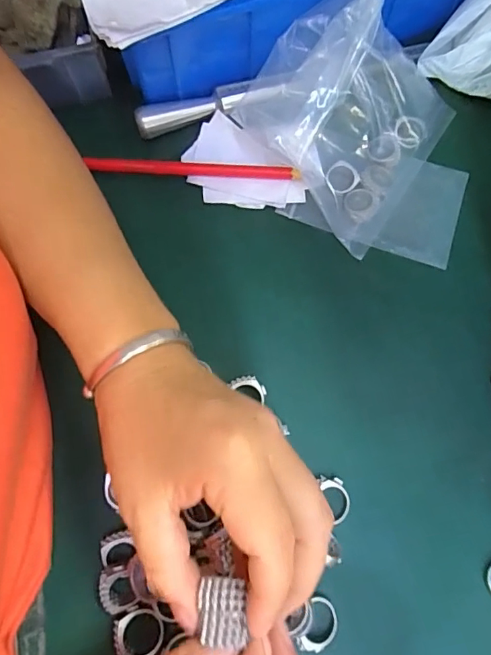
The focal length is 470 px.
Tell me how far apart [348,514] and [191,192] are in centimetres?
23.1

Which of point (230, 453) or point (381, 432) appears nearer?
point (230, 453)

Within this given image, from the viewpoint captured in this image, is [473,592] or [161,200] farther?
[161,200]

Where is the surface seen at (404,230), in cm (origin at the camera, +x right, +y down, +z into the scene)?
(11.2, -6.8, 32.2)

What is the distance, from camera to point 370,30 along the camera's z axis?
0.28 m

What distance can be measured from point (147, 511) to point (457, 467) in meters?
0.19

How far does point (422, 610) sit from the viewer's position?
0.27 metres

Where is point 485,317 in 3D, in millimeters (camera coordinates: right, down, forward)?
(161, -7, 309)

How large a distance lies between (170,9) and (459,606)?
1.211 feet

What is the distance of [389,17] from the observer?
12.57 inches

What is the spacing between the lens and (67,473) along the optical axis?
0.29 metres

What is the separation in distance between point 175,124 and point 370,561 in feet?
1.01

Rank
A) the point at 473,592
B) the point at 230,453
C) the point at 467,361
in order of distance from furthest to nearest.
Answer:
the point at 467,361 > the point at 473,592 > the point at 230,453

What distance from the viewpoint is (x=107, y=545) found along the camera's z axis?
0.880 ft

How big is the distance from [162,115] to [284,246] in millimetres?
126

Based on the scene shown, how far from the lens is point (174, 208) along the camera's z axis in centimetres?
33.0

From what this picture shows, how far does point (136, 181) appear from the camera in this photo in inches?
13.02

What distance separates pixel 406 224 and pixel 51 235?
22.9 cm

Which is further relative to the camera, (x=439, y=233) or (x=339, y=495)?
(x=439, y=233)

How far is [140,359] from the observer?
0.21m

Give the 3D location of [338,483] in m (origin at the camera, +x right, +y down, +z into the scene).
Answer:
(0.055, 0.090, 0.279)

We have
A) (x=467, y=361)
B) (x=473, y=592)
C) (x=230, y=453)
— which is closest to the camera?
(x=230, y=453)

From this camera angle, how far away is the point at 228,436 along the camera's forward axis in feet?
0.59
